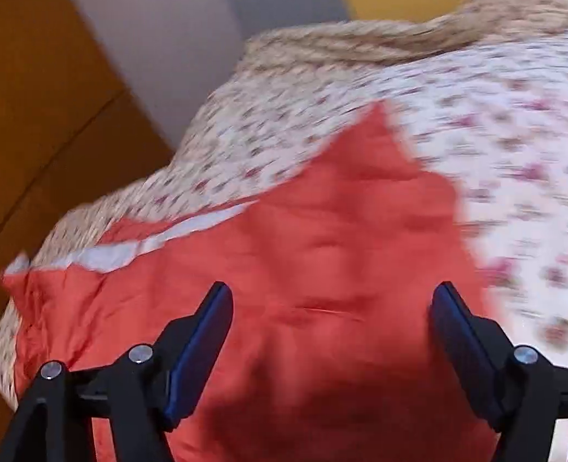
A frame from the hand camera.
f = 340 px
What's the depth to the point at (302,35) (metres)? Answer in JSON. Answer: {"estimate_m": 0.878}
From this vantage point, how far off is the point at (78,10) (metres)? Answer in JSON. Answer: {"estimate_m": 1.288}
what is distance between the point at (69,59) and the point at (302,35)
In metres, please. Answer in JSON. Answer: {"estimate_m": 1.272}
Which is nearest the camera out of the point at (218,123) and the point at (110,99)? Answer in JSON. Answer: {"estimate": "point at (218,123)"}
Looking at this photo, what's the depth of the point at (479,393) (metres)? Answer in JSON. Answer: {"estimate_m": 0.070}
